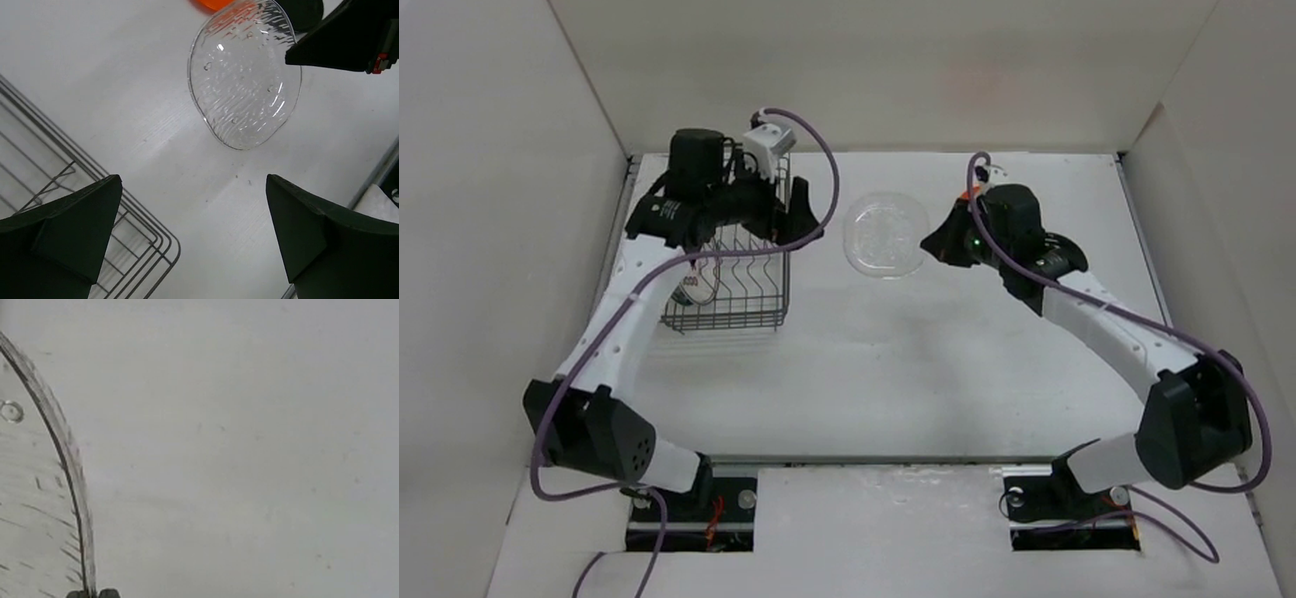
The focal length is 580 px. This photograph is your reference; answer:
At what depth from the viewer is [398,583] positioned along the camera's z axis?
11.28 inches

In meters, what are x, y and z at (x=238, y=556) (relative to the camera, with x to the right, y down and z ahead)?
(0.022, 0.061, 0.322)

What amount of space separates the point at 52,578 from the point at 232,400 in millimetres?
206

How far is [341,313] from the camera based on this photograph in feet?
1.074

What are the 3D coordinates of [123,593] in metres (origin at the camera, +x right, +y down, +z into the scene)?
(-0.047, 0.090, 0.348)

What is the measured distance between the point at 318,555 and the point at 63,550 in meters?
0.183

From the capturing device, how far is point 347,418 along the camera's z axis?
0.314 metres

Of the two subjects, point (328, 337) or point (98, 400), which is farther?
point (98, 400)

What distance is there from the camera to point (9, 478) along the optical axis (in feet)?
0.503

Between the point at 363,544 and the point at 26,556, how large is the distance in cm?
19.2

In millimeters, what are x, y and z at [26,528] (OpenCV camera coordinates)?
(-48, 22, 155)

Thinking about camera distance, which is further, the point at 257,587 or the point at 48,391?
the point at 48,391

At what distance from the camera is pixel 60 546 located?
153 mm

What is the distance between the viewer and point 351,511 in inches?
11.92

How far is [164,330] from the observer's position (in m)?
0.373

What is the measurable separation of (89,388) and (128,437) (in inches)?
1.93

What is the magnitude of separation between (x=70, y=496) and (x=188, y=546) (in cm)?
19.6

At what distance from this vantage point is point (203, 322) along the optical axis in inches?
14.24

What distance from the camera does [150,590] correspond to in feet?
1.118

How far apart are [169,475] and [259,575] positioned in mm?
82

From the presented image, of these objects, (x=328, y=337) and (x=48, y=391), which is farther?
(x=48, y=391)
